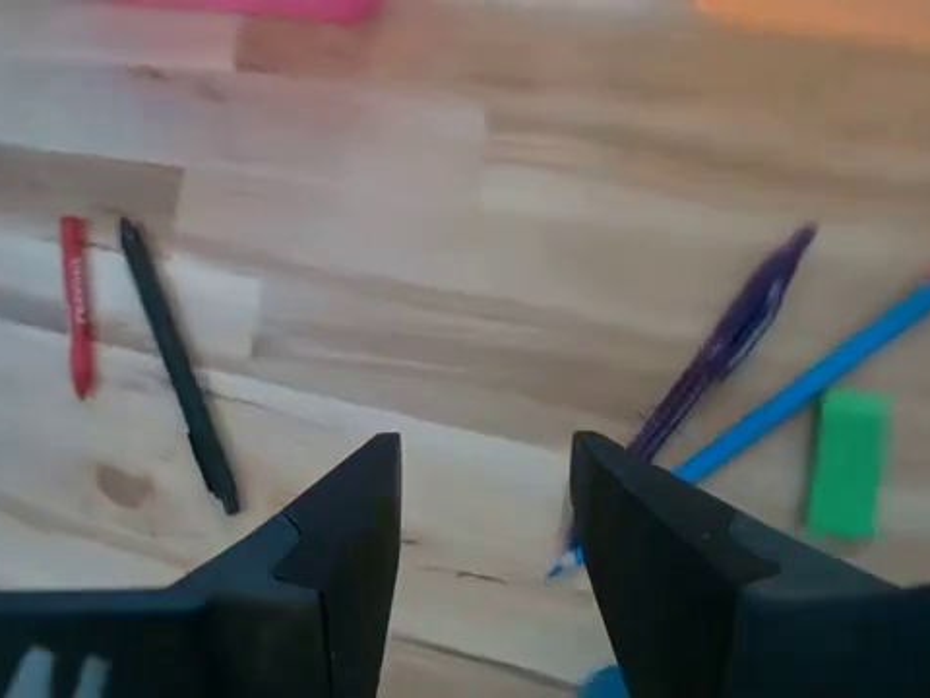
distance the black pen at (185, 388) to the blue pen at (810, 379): 25.4 cm
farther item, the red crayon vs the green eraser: the red crayon
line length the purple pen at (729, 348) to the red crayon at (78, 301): 29.3 cm
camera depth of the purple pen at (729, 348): 22.3 cm
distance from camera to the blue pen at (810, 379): 21.5 cm
